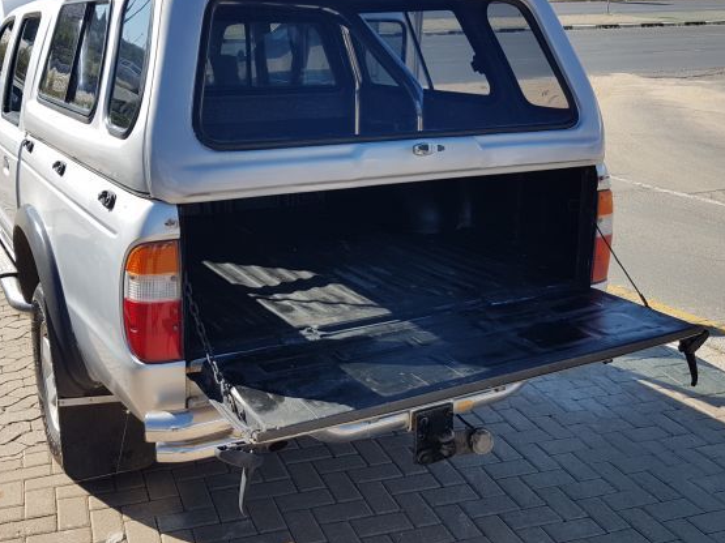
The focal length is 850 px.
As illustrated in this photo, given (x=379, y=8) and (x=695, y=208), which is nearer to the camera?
(x=379, y=8)

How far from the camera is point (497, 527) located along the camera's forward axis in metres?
3.64

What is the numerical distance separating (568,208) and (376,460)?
1.51 metres

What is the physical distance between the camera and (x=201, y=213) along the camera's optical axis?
4.74m

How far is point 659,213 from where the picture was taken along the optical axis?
336 inches

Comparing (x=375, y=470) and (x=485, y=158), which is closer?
(x=485, y=158)

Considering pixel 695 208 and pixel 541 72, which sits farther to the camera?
pixel 695 208

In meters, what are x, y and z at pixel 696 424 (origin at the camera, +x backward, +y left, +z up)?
(-4.53, -1.74, -0.80)

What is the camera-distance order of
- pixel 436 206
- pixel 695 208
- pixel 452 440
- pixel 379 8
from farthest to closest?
pixel 695 208
pixel 436 206
pixel 379 8
pixel 452 440

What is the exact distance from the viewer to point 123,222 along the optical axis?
9.23 ft

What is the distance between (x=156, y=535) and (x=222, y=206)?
77.7 inches

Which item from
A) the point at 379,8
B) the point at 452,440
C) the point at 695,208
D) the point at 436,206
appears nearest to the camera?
the point at 452,440

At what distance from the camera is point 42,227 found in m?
3.57

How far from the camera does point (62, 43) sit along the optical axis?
3906 mm

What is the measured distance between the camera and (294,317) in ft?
11.7

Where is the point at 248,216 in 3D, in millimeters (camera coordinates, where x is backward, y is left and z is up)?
(-4985, 671, 328)

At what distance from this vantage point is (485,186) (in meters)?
4.16

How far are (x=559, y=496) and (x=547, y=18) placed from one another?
2.12 meters

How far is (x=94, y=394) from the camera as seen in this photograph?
3535 millimetres

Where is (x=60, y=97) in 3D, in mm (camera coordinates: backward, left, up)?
(-3754, 1358, 784)

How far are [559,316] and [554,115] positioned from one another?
890mm

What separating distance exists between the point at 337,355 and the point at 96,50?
1605 millimetres

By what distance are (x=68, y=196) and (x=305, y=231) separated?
1710mm
